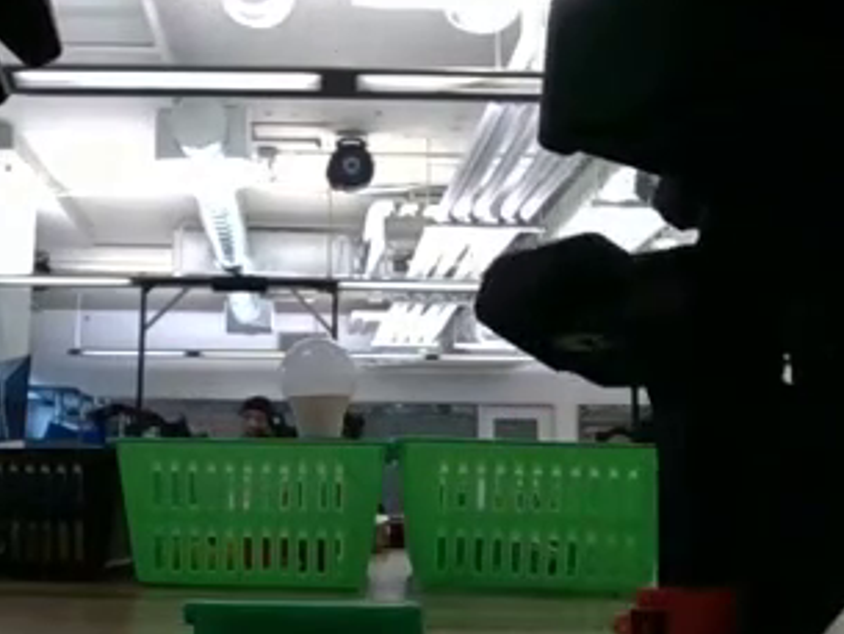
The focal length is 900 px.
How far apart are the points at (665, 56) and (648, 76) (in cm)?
0.4
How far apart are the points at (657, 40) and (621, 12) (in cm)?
1.3
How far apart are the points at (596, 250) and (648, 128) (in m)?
0.062
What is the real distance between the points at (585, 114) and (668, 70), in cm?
2.1
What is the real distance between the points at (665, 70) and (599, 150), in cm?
4.1
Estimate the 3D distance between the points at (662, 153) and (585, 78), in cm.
3.3
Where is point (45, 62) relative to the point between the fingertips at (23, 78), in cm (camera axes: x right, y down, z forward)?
-0.1, -1.4, 2.5
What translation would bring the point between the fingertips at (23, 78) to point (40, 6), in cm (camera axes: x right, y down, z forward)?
-0.1, -2.6, 1.7
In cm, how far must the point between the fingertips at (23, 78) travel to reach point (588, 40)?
13.9
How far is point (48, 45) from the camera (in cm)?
25.5
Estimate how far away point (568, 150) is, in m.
0.198
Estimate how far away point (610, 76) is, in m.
0.173
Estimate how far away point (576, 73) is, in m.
0.182
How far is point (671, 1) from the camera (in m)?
0.162
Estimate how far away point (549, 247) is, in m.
0.248
